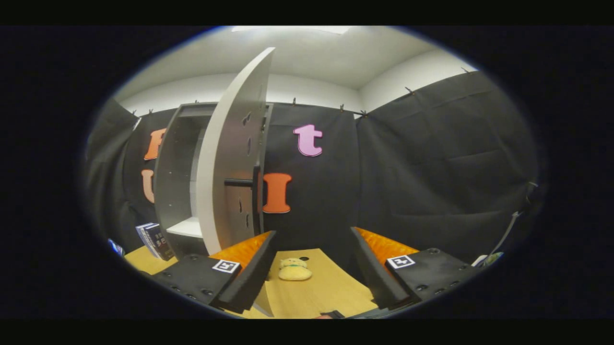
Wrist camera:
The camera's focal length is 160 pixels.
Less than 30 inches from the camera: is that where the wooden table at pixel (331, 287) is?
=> Yes.
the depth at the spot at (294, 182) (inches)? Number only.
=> 39.5
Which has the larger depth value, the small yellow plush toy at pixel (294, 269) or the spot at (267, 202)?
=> spot at (267, 202)
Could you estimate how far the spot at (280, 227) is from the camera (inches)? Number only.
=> 36.9
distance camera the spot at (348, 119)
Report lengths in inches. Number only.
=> 48.1
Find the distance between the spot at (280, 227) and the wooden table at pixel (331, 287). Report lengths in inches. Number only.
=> 21.7
